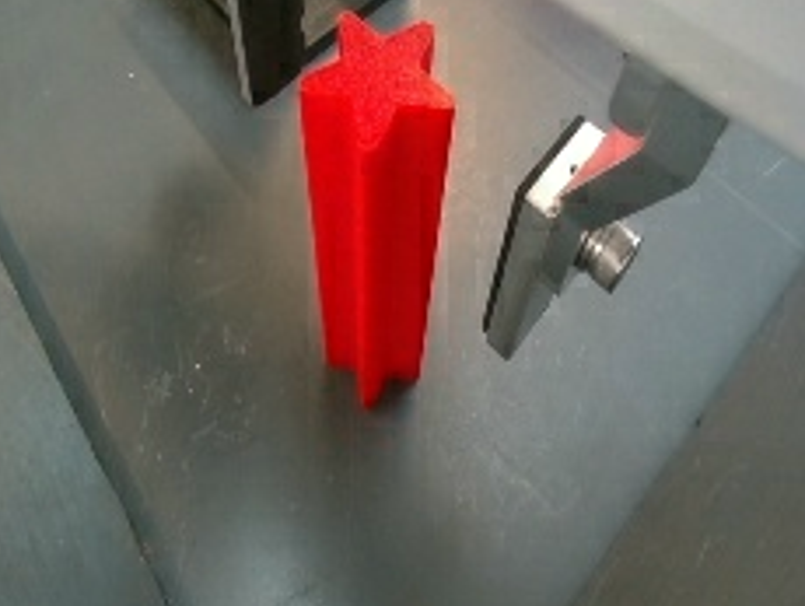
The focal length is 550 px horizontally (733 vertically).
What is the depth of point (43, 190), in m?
0.247
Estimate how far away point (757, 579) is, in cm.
13.7
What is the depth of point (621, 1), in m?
0.063
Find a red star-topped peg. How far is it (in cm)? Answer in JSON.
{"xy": [376, 120], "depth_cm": 11.7}
